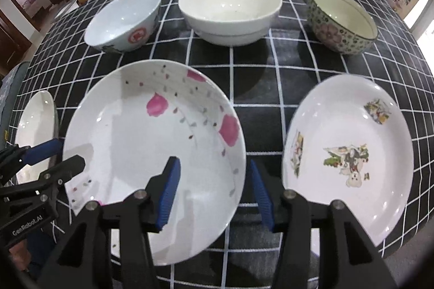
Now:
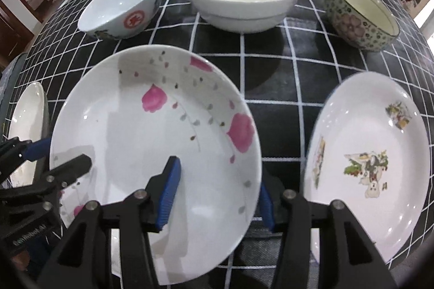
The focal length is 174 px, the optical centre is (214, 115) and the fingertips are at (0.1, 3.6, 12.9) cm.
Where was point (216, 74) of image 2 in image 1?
[208, 84]
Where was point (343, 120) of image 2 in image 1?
[321, 118]
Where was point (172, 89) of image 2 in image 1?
[172, 97]
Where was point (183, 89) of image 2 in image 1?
[182, 97]
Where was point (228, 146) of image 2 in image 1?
[219, 142]
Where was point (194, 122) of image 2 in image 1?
[191, 124]
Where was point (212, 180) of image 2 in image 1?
[207, 171]
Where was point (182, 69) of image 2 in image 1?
[180, 80]
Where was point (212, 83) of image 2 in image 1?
[205, 91]
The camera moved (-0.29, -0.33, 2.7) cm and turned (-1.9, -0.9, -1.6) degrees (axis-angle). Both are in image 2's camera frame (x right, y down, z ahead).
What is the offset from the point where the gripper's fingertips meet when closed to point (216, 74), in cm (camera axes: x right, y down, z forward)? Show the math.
Same point in image 1: (208, 84)
Lens distortion: small
With the camera's turn undone = (208, 84) rotated by (1.9, 0.9, 1.6) degrees = (212, 78)
Shift in x = 212 − 216 = -4 px, too small to triangulate
Estimated depth ≈ 11.2 cm
Right of the camera = (x − centre x) × depth / focal length = (216 − 214) × 11.2 / 174 = 0.1 cm
Down from the camera = (y − centre y) × depth / focal length = (74 − 115) × 11.2 / 174 = -2.6 cm
From the fingertips = (right, down, depth) − fingertips = (0.1, -2.6, 11.2) − (0.1, 3.6, 12.9) = (0.0, -6.2, -1.7) cm
Would closing now pinch that exact spot? no
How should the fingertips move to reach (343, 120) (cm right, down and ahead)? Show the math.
Same point in image 1: (321, 118)
Lens distortion: too large to triangulate
Estimated depth ≈ 11.2 cm
Right of the camera ≈ 10.5 cm
Down from the camera ≈ 0.4 cm
From the fingertips = (right, down, depth) − fingertips = (10.5, 0.4, 11.2) − (0.1, 3.6, 12.9) = (10.4, -3.2, -1.7) cm
Would closing now pinch that exact spot? no
